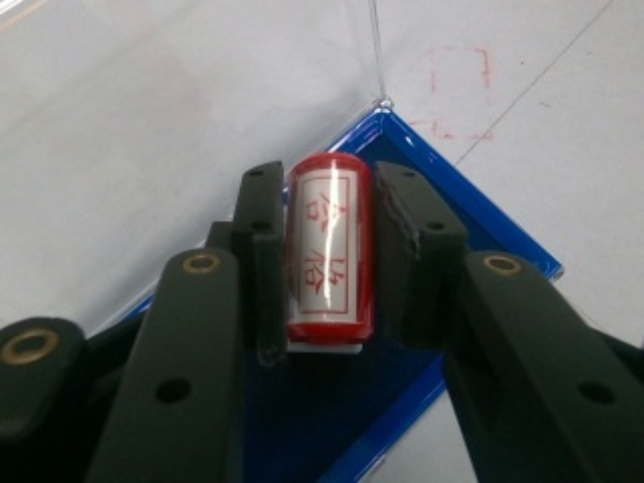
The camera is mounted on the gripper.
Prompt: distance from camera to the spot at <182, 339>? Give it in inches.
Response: 2.4 inches

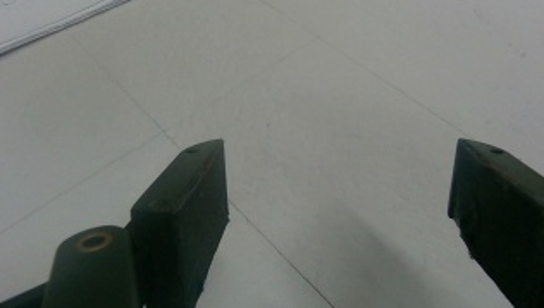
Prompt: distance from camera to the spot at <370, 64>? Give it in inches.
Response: 7.0 inches

